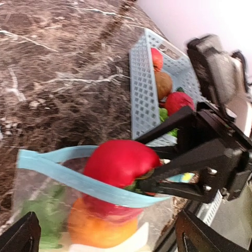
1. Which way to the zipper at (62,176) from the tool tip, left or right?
left
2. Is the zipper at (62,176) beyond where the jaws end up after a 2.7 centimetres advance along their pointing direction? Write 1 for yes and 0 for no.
1
